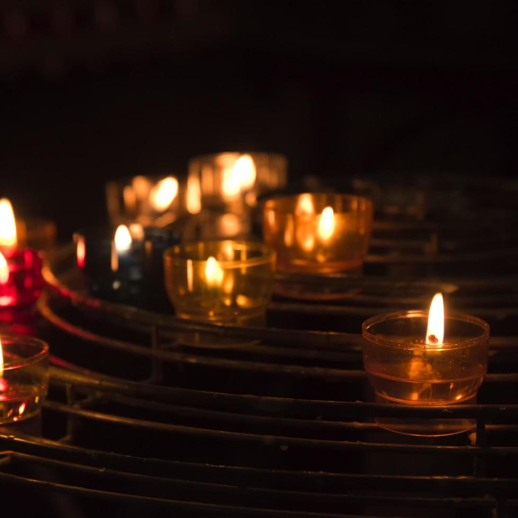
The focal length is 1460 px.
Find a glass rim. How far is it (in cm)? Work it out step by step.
Pixel: (424, 315)
Opposite edges: (361, 328), (488, 331)
Size in pixels = sqrt((488 - 361)^2 + (331 - 328)^2) = 127 px
True size: about 5.2 cm
Distance = focal length * true size / size in pixels = 1460 * 5.2 / 127 = 59.8 cm
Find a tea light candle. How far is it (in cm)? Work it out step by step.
Pixel: (426, 363)
Opposite edges: (407, 312), (449, 433)
Size in pixels = sqrt((449 - 407)^2 + (433 - 312)^2) = 128 px
True size: about 5.0 cm
Distance = focal length * true size / size in pixels = 1460 * 5.0 / 128 = 57.0 cm
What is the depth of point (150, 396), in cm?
59.2
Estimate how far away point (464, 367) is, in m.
0.566
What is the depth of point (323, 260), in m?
0.693
